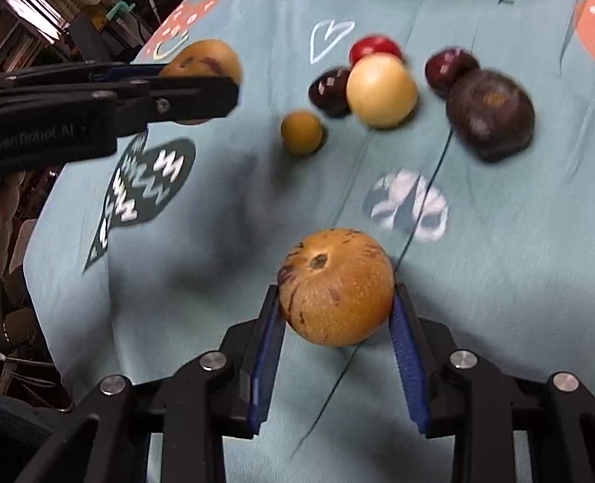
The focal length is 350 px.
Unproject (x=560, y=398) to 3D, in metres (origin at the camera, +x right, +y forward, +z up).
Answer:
(0.056, 0.055, -0.037)

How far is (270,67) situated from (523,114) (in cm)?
20.1

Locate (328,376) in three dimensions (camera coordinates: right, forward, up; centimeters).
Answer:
(1.3, 14.7, -6.0)

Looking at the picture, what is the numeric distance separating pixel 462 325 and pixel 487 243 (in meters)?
0.037

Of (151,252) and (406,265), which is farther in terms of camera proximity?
(151,252)

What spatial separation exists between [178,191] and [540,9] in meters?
0.293

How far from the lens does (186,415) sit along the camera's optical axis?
6.3 cm

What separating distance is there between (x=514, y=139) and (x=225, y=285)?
16.7cm

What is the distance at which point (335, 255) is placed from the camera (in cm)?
11.0

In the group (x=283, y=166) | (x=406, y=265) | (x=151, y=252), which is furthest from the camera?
(x=151, y=252)

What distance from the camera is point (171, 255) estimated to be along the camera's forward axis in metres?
0.228

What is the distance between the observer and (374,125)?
0.579 feet

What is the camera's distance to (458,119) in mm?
140

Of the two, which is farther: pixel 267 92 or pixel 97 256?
pixel 97 256

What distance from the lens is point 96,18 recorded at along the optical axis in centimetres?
174.5

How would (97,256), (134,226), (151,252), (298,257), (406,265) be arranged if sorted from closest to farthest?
1. (298,257)
2. (406,265)
3. (151,252)
4. (134,226)
5. (97,256)

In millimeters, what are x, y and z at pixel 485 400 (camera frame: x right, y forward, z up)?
(38, 60, -35)

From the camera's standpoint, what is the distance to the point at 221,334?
0.184m

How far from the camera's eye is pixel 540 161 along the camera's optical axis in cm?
12.9

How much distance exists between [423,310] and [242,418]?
0.095 m

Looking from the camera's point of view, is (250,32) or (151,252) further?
(250,32)

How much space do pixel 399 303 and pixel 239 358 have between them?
52 millimetres

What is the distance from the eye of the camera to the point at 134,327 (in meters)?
0.222
